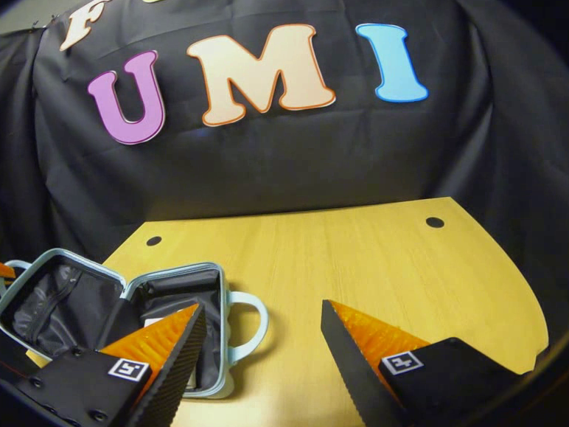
- wooden table (x, y): 378,268
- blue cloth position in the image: Can't see any blue cloth.
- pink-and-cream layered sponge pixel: Not visible.
